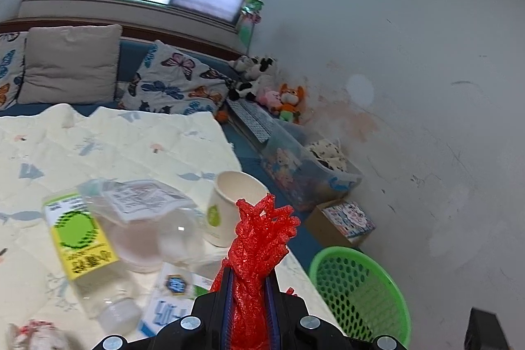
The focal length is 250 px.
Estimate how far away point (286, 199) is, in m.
1.12
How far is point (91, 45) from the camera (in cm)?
95.7
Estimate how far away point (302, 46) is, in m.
1.35
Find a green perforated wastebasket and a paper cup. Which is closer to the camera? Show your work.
Green perforated wastebasket: pixel (366, 304), depth: about 53.7 cm
Paper cup: pixel (231, 187), depth: about 32.1 cm
Depths: 32.1 < 53.7
Closer to the camera: paper cup
